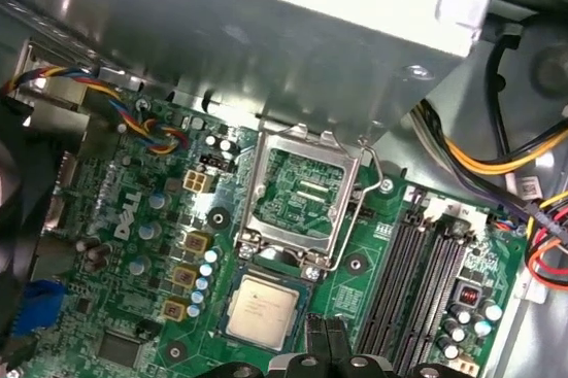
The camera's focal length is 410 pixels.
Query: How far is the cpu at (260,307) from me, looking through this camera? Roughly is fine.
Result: 21cm
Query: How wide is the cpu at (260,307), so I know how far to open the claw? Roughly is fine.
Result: 3cm
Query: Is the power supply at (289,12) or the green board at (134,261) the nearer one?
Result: the power supply
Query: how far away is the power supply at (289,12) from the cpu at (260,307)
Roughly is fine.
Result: 16cm
